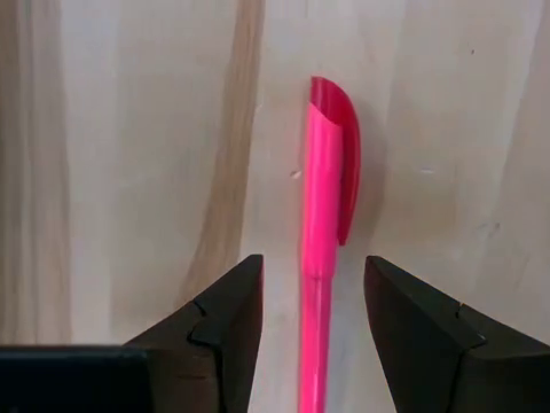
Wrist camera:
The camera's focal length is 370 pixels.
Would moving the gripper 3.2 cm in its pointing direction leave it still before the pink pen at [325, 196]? No
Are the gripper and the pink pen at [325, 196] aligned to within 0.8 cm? No
